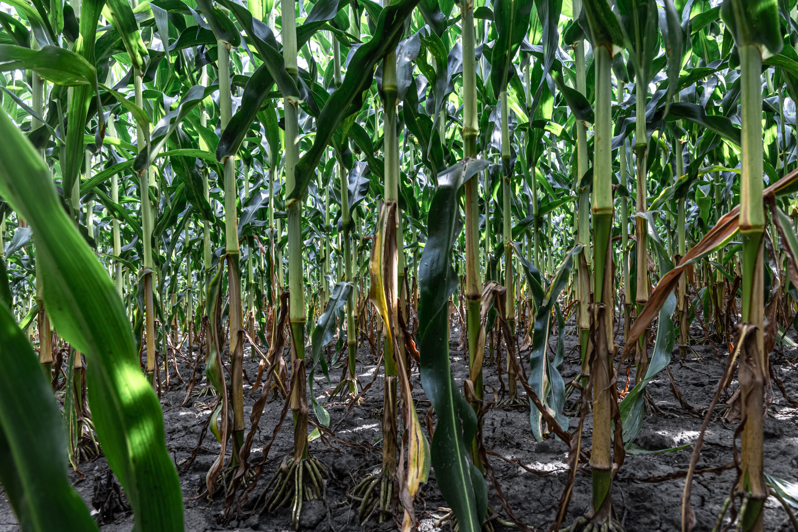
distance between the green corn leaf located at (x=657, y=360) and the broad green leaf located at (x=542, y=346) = 18.4cm
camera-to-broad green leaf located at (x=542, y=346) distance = 91.5cm
